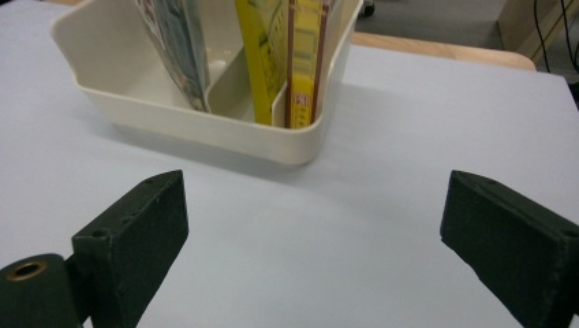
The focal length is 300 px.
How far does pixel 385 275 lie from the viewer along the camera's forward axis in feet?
0.62

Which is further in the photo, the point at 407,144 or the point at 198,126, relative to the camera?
the point at 407,144

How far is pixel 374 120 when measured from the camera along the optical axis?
281 millimetres

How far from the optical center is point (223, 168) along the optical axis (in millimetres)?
250

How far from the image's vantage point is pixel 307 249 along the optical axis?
20.3cm

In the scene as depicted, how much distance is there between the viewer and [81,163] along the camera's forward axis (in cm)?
26.0

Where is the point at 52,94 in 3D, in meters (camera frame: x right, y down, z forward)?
(-0.262, -0.076, 0.325)

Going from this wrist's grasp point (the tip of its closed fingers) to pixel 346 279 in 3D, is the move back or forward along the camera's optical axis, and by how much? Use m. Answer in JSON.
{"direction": "forward", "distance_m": 0.077}

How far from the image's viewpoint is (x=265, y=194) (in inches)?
9.15

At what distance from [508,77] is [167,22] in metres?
0.34

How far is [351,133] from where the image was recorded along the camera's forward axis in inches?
10.70

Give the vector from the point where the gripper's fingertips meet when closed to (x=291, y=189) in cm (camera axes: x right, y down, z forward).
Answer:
(-0.7, 1.4, 12.2)

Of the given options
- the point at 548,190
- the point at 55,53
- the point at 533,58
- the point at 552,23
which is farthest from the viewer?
the point at 533,58

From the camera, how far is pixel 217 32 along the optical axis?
0.32m

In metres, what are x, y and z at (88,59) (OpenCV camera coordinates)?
(-0.182, -0.094, 0.266)

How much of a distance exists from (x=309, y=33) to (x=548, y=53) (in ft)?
5.47

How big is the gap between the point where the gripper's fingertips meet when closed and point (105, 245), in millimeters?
71

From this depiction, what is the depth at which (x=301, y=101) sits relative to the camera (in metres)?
0.21

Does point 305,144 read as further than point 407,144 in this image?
No

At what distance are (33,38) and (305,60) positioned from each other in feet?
1.43

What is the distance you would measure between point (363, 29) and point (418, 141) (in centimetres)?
154.8

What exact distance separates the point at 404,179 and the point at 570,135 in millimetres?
163

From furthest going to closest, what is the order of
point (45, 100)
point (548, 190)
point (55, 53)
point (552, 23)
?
point (552, 23) → point (55, 53) → point (45, 100) → point (548, 190)

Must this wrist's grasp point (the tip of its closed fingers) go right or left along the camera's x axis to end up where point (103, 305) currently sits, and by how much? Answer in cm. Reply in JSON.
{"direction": "left", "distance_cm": 4.7}

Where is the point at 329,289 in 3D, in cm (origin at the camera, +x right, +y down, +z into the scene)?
(2.6, 7.9, 18.6)

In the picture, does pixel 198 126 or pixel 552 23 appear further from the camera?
pixel 552 23

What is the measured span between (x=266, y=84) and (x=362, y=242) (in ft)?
0.41
